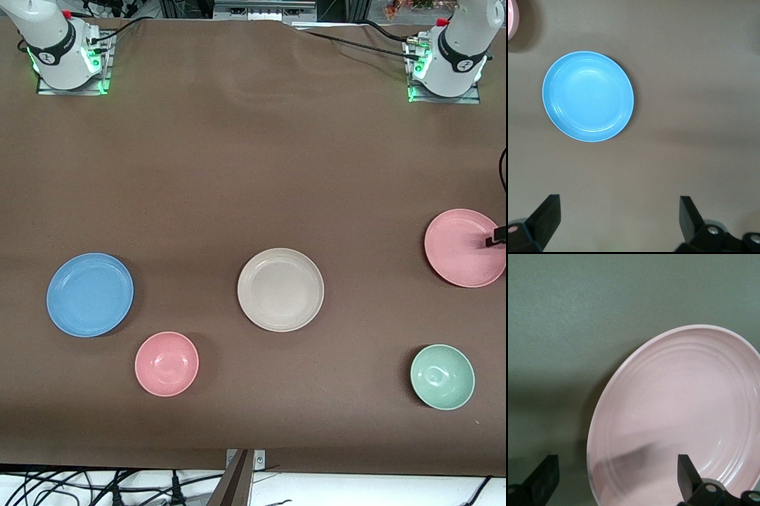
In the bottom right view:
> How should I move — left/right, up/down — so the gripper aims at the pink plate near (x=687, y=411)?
6.5 cm right, then 3.1 cm up
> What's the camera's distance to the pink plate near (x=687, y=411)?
19.7 cm
